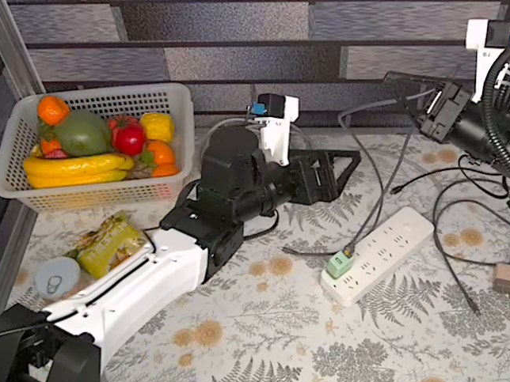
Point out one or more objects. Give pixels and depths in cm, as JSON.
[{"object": "green charger plug", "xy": [337, 265], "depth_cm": 94.1}, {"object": "orange plastic tangerine", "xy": [52, 110], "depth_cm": 110.9}, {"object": "white power strip", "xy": [409, 227], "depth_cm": 105.5}, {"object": "white plastic fruit basket", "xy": [69, 148], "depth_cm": 107.6}, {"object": "green plastic mango", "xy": [81, 132], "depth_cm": 109.7}, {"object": "pull-tab food can", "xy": [56, 277], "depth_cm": 94.0}]
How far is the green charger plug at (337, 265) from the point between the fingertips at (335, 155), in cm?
21.3
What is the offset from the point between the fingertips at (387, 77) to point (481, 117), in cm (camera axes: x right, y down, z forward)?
9.2, 5.4, -5.6
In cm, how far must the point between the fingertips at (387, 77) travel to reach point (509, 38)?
13.9
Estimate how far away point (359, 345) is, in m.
0.93
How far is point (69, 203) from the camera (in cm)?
106.6
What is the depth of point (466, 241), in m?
1.06
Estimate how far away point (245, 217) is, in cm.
70.8
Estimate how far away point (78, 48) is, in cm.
111.2
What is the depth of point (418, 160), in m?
1.20
